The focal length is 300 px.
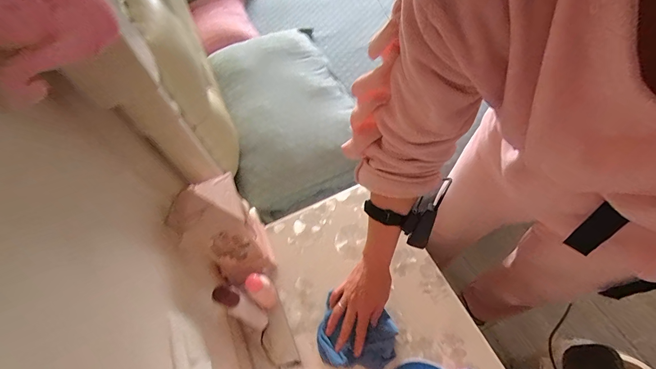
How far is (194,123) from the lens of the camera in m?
0.613

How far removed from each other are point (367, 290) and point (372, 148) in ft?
0.856

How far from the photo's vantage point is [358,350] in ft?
1.728

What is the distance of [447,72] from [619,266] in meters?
0.438

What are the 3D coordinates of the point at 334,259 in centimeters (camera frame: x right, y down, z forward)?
(1.4, 16.0, 64.2)

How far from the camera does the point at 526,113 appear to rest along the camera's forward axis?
0.268m

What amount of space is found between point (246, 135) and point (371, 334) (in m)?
0.574

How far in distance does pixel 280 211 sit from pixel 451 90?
59.5cm

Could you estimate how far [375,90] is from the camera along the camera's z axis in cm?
38.2

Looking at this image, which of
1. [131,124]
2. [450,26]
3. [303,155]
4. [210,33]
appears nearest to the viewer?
[450,26]

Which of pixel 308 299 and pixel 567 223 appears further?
pixel 308 299

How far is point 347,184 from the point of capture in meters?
0.832

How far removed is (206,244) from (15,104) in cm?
29.6

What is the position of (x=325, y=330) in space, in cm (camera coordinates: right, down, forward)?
(-0.4, 26.6, 55.1)

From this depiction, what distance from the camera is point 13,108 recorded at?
0.928ft

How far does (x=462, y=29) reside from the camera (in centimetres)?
23.0

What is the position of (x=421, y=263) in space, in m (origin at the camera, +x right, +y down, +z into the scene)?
(0.190, 0.161, 0.616)

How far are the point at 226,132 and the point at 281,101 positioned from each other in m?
0.253

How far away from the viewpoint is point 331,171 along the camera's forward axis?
81.0 centimetres

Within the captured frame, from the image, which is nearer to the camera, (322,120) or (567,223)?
(567,223)

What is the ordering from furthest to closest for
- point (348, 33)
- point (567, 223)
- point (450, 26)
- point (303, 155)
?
point (348, 33) > point (303, 155) > point (567, 223) > point (450, 26)

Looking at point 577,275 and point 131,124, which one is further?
point 577,275

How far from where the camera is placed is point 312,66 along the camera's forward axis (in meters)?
1.006
